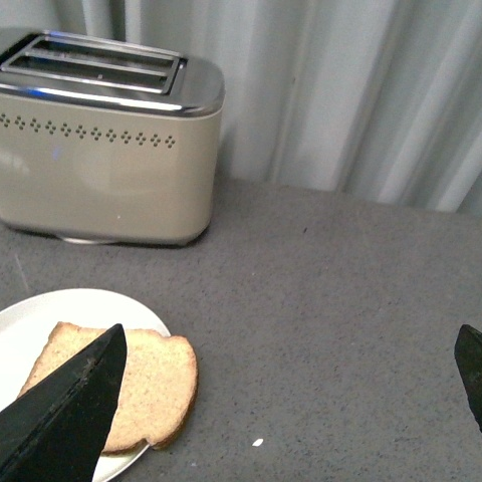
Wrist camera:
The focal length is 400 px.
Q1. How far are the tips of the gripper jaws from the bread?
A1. About 249 mm.

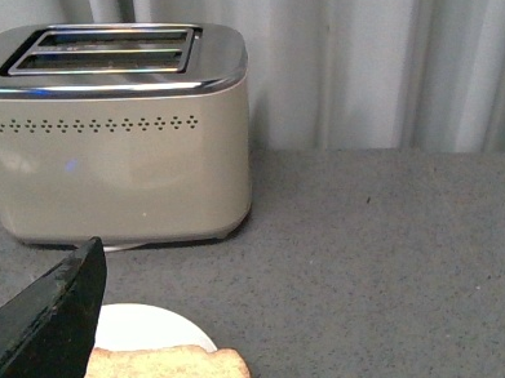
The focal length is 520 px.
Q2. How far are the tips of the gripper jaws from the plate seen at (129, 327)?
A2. About 366 mm.

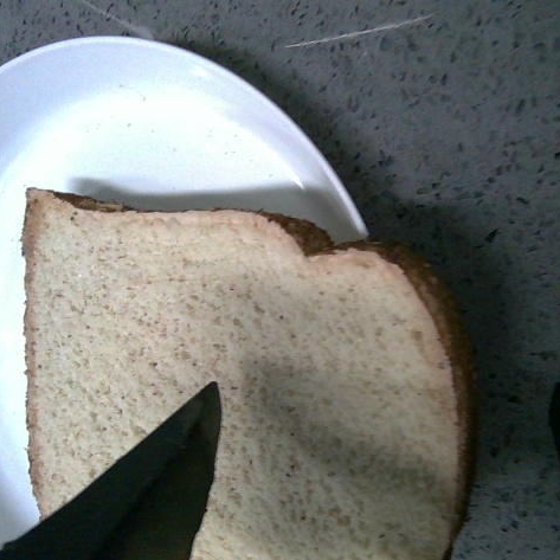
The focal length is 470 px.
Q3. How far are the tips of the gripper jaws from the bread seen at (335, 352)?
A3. About 13 mm.

